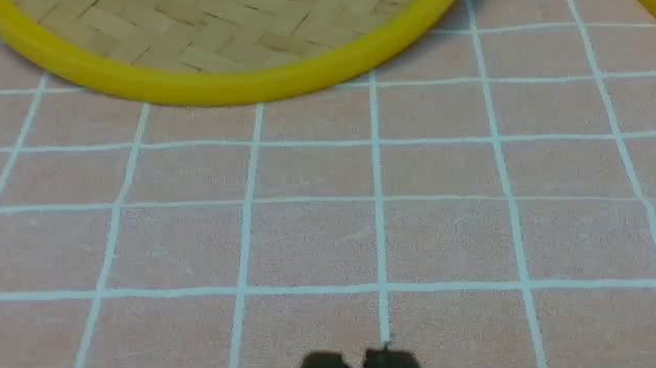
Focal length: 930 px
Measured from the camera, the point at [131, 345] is 0.298 m away.
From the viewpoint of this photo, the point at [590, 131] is 0.371 m away.
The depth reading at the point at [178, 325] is 0.303 m.
